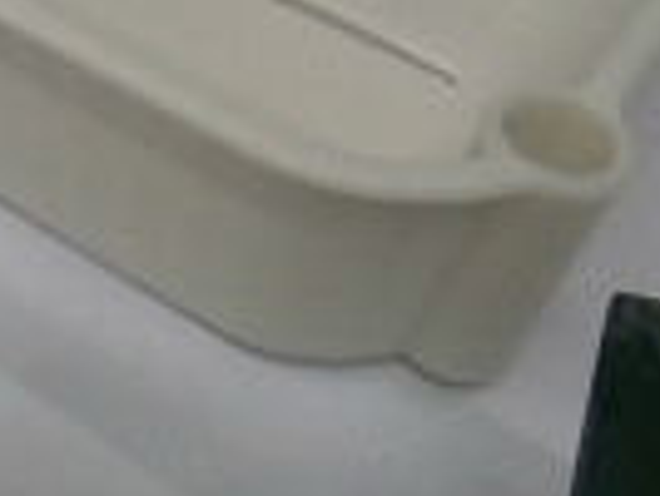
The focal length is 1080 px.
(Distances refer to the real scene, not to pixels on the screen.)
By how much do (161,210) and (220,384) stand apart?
0.026 metres

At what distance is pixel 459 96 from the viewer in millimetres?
194

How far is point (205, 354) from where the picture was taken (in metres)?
0.146

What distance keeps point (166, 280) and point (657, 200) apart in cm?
8.7

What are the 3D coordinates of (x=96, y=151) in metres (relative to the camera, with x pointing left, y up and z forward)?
(0.028, 0.012, 0.130)

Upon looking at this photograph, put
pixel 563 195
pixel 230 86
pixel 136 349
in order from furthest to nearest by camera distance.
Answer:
1. pixel 230 86
2. pixel 136 349
3. pixel 563 195

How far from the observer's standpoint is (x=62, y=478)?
12.8 centimetres

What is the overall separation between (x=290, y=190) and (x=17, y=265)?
0.050 metres

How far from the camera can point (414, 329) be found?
142 mm

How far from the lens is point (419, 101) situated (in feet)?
0.626

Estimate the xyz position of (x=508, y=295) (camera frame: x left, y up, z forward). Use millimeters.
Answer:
(-20, -6, 135)

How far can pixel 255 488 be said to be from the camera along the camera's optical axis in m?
0.134

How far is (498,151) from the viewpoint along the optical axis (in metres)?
0.122

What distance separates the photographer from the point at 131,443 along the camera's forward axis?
0.134 metres

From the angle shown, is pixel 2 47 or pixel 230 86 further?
pixel 230 86

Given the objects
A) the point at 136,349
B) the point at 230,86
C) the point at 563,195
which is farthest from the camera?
the point at 230,86

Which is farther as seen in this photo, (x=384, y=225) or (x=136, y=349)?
(x=136, y=349)

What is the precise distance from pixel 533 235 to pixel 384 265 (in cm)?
1.6

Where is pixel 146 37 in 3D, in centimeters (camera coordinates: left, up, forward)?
(3.2, 3.7, 18.8)

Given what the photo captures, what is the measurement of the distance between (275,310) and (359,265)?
1.4 cm

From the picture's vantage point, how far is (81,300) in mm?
147

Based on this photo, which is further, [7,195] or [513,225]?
[7,195]
